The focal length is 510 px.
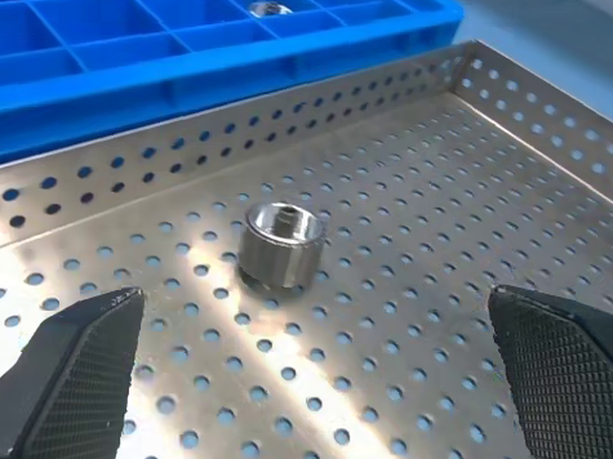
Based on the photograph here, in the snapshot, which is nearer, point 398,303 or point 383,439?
point 383,439

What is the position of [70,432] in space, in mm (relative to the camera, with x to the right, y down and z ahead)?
(-31, 27, 63)

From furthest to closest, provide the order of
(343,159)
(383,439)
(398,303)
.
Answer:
(343,159), (398,303), (383,439)

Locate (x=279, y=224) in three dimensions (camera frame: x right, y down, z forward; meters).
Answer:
(-0.012, -0.002, 0.227)

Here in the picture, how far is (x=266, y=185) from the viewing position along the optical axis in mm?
290

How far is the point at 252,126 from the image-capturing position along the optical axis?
0.281 metres

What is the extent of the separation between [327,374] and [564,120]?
269 mm

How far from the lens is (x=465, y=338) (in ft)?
0.804

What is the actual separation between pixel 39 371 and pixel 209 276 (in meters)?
0.169

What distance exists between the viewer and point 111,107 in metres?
0.222

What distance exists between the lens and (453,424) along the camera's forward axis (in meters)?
0.210

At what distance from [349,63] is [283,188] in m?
0.095

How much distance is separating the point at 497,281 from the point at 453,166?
98 millimetres

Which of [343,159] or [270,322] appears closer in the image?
[270,322]

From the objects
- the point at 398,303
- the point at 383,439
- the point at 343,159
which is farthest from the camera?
the point at 343,159

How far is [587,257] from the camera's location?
31.6cm

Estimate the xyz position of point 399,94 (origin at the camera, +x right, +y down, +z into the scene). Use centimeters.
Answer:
(6.5, -9.6, 37.4)

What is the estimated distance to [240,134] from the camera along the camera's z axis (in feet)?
0.915

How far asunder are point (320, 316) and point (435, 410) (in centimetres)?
6.2

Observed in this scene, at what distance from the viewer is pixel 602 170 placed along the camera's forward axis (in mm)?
362

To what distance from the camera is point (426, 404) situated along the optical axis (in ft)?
0.701

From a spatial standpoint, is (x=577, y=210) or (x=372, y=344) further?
(x=577, y=210)

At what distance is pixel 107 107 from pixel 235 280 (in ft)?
0.316
